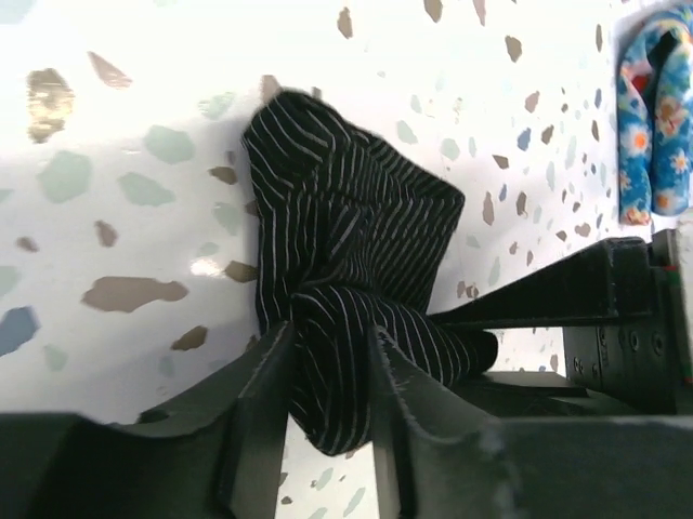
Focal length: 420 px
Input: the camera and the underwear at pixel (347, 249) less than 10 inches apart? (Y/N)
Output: Y
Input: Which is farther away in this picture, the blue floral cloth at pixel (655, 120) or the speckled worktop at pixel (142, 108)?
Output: blue floral cloth
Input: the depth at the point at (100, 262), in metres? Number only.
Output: 0.131
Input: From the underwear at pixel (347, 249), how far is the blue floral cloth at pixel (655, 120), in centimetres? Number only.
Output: 35.9
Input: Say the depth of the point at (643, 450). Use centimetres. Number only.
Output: 3.1
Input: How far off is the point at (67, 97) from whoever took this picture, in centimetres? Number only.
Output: 12.0
